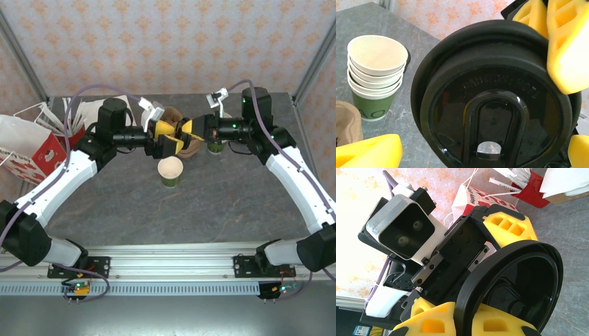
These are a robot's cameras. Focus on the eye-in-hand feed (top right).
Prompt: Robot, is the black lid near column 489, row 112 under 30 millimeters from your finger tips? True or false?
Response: true

